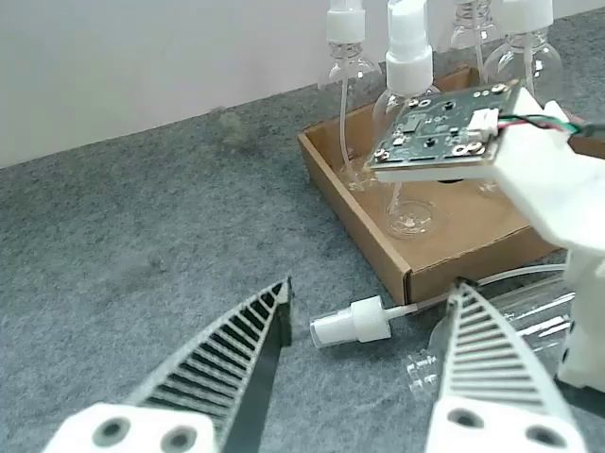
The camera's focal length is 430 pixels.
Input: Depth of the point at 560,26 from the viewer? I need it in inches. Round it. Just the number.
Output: 17
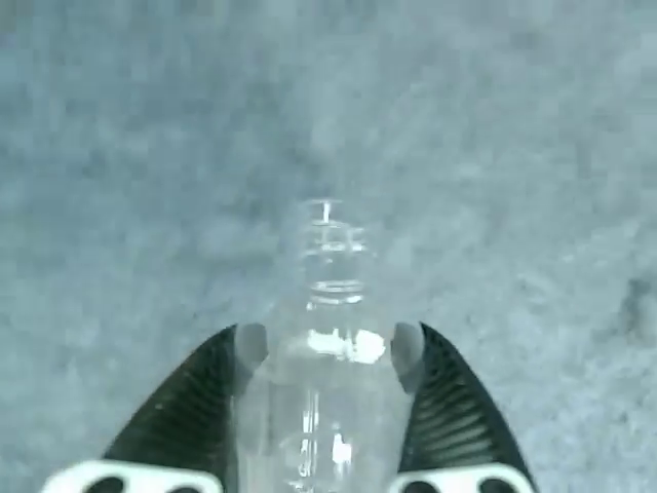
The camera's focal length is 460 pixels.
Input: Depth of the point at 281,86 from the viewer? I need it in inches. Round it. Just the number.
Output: 5
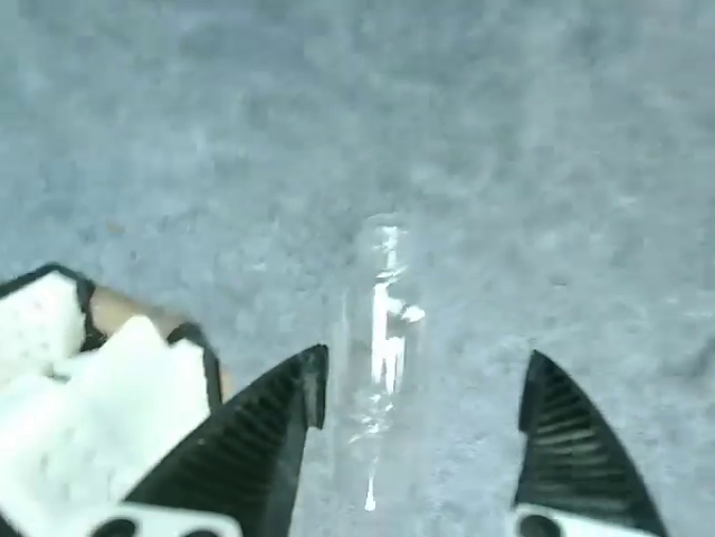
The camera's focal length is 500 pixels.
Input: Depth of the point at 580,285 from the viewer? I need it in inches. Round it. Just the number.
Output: 8
